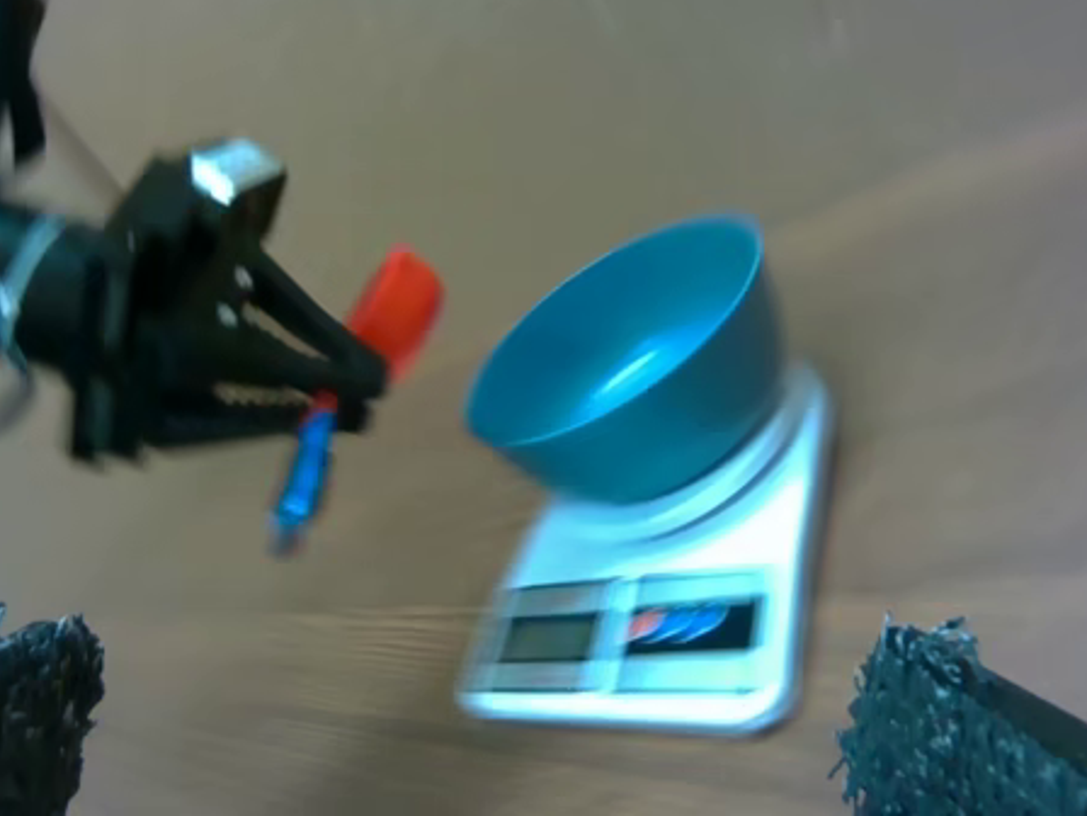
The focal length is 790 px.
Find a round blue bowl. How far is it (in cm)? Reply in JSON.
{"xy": [646, 428], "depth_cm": 32.2}
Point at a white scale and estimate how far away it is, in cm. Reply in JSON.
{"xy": [641, 635], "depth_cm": 32.8}
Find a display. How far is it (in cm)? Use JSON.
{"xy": [549, 637], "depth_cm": 36.0}
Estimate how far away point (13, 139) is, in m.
0.27
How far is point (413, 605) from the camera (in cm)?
48.9
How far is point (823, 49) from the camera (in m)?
0.53
